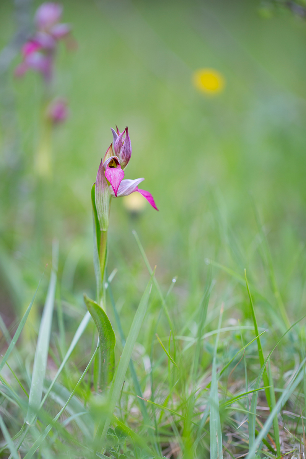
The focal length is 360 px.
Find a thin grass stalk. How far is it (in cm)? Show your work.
Position in the image: (259, 345)
Edges: (244, 269), (271, 408)
Size in the image = √((271 - 244)² + (408 - 269)²) = 142 px
Actual size ≈ 8.5 cm
Distance = focal length × actual size / size in the image = 360 × 8.5 / 142 = 21.5 cm
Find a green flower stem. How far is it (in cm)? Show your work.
Position in the image: (102, 264)
Edges: (102, 307), (103, 231)
Size in the image = √((103 - 102)² + (307 - 231)²) = 76 px
Actual size ≈ 4.5 cm
Distance = focal length × actual size / size in the image = 360 × 4.5 / 76 = 21.3 cm
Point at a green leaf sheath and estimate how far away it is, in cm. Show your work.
Position in the image: (98, 249)
Edges: (94, 183), (100, 301)
Size in the image = √((100 - 94)² + (301 - 183)²) = 118 px
Actual size ≈ 7.0 cm
Distance = focal length × actual size / size in the image = 360 × 7.0 / 118 = 21.4 cm
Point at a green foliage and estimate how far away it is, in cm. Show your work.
Position in the image: (104, 342)
Edges: (95, 301), (108, 385)
Size in the image = √((108 - 95)² + (385 - 301)²) = 85 px
Actual size ≈ 5.0 cm
Distance = focal length × actual size / size in the image = 360 × 5.0 / 85 = 21.2 cm
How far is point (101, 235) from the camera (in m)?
0.21
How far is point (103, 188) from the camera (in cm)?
20.1
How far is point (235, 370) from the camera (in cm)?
27.2
